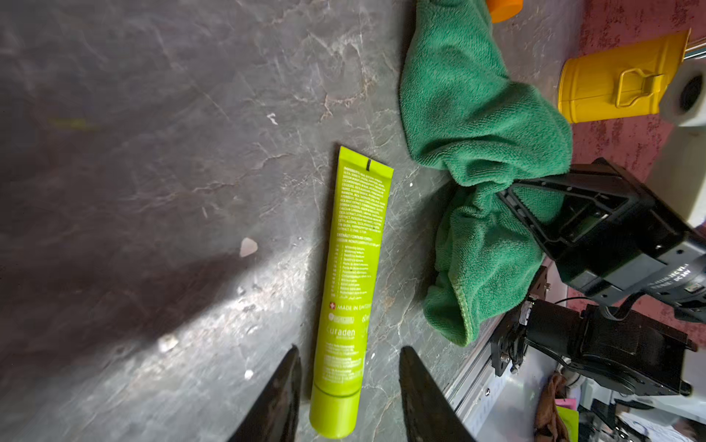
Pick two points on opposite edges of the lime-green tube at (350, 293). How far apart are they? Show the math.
Actual size ≈ 3.0 cm
Edges: (324, 291), (372, 296)
Size in the image = √((372 - 324)² + (296 - 291)²) = 48 px
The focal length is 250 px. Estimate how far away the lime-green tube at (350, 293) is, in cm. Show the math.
Distance from the camera = focal length · actual size / size in the image = 250 · 3.0 / 48 = 15.6 cm
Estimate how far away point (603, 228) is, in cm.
18.0
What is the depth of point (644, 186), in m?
0.185
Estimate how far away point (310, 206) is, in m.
0.140
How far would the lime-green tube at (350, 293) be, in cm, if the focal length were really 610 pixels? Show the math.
Distance from the camera = focal length · actual size / size in the image = 610 · 3.0 / 48 = 38.1 cm
